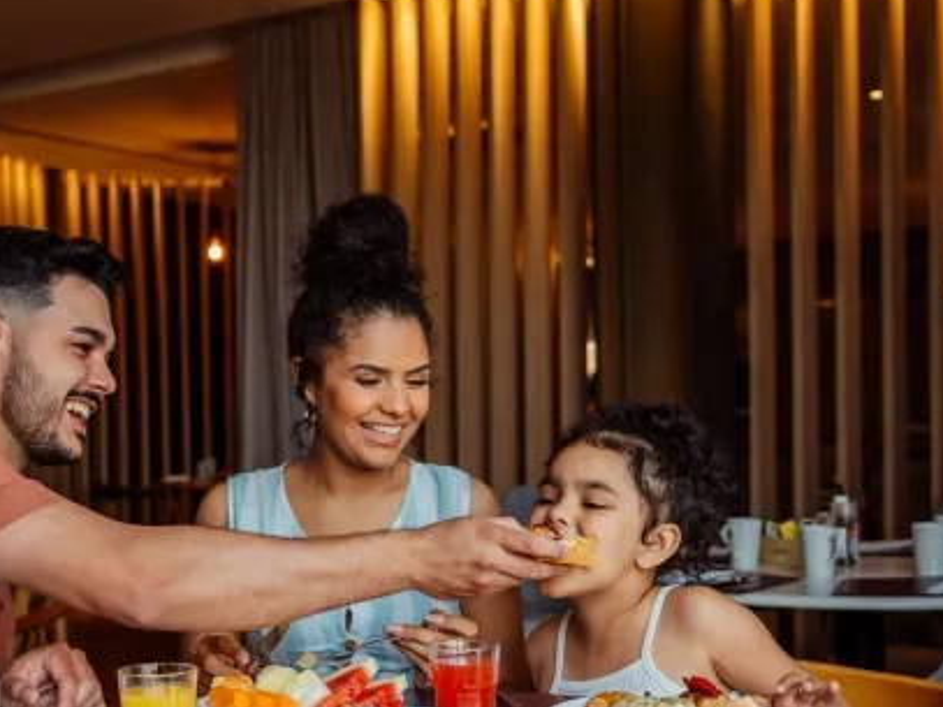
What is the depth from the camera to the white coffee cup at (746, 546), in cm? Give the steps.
Edges: (744, 516), (744, 575)
Real size parallel to the image plane: about 15.2 cm
Size in the image = 575 - 516 = 59 px
Focal length: about 1520 px
Depth = focal length * real size / size in the image = 1520 * 15.2 / 59 = 391.6 cm
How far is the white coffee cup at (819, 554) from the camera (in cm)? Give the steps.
Edges: (819, 523), (819, 594)
Real size parallel to the image plane: about 16.4 cm
Size in the image = 594 - 523 = 71 px
Depth = focal length * real size / size in the image = 1520 * 16.4 / 71 = 351.1 cm
